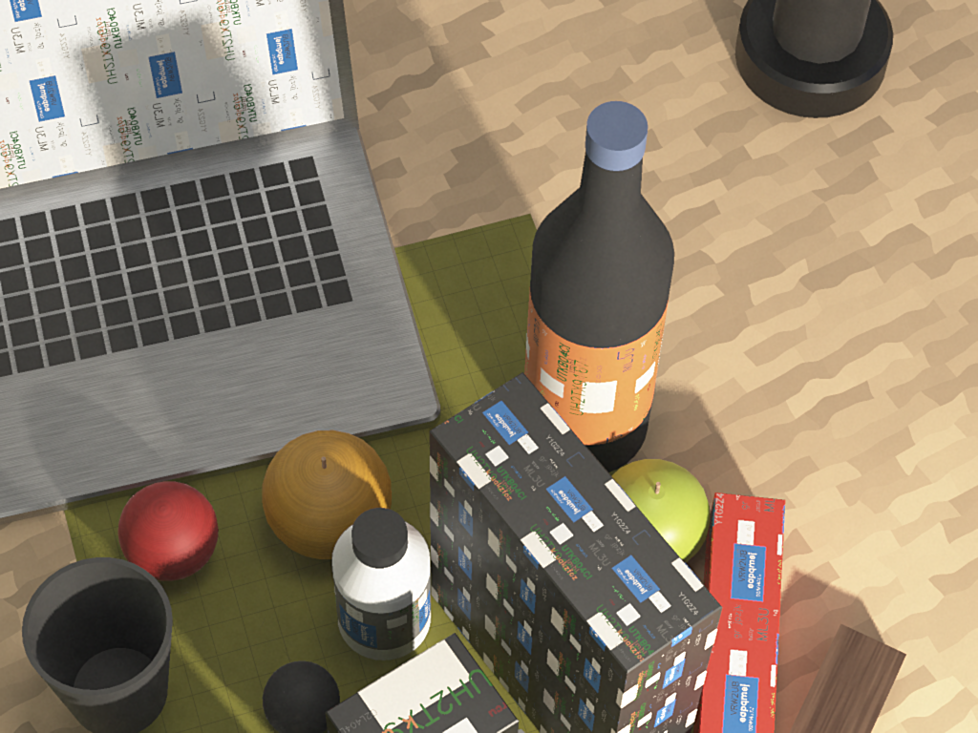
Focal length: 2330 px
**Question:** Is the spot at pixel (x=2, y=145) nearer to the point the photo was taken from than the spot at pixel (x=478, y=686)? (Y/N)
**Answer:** N

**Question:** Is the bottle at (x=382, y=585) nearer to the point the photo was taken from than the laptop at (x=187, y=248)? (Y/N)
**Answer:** Y

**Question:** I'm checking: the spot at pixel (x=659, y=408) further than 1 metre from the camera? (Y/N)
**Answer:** Y

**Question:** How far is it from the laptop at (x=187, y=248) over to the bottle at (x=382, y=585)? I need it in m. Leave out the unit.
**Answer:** 0.30

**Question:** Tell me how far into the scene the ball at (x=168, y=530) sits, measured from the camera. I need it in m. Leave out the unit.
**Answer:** 1.30

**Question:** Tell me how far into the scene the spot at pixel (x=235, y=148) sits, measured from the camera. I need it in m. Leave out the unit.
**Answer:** 1.48

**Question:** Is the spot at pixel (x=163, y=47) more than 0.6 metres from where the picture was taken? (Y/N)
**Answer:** Y

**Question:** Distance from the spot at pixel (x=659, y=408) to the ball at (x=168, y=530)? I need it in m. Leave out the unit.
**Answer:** 0.31

